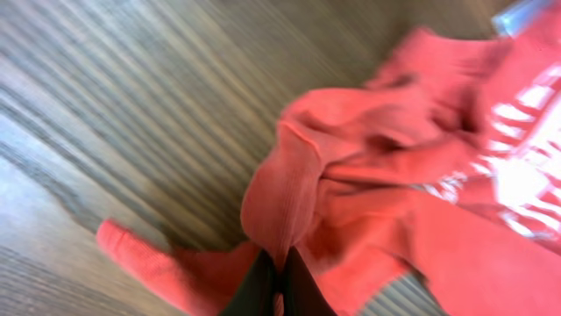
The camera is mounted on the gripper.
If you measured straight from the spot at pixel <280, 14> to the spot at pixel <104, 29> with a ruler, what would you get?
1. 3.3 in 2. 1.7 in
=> 1. 3.3 in
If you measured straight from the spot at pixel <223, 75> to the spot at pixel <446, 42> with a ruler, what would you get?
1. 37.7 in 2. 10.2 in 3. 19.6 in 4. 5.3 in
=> 4. 5.3 in
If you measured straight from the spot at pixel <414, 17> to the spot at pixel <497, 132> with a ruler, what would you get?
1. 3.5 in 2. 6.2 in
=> 1. 3.5 in
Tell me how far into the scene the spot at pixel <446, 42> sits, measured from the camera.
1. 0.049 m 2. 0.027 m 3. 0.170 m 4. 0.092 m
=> 3. 0.170 m
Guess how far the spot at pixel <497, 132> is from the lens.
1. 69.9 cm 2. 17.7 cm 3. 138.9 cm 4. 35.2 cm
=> 2. 17.7 cm
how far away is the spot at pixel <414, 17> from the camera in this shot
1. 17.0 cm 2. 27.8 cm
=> 1. 17.0 cm
